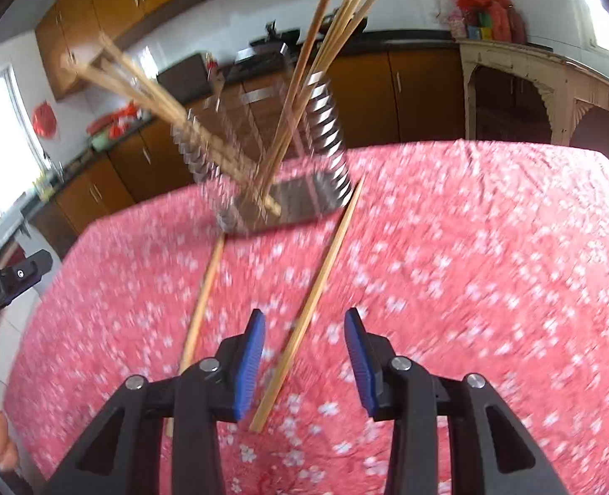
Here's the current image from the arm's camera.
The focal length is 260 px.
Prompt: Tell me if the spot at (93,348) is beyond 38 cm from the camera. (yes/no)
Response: No.

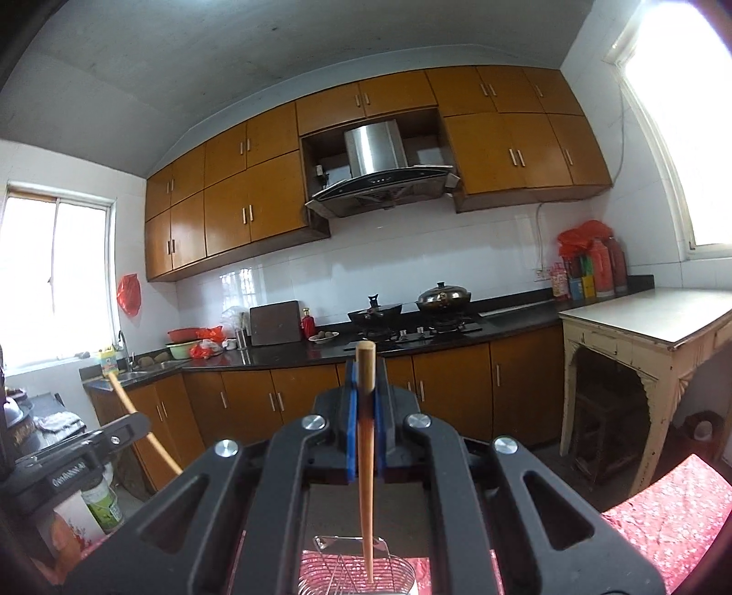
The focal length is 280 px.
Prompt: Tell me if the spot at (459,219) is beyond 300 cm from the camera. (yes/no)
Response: No.

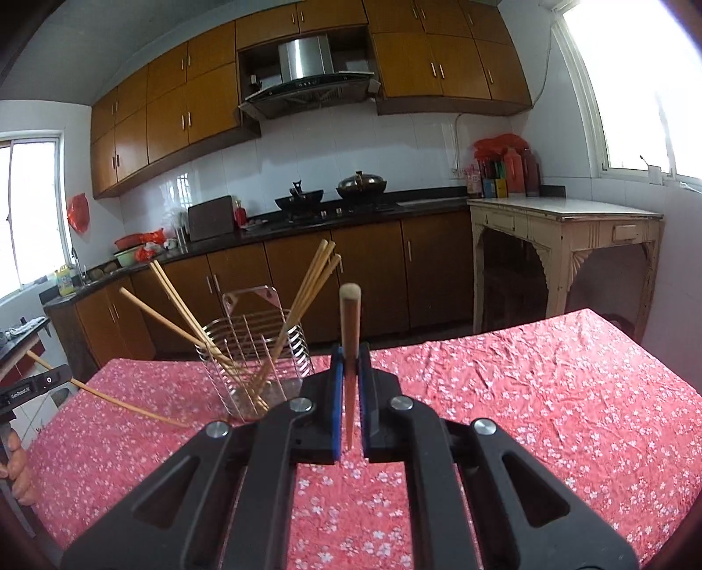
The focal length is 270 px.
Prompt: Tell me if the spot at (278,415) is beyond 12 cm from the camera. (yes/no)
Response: No.

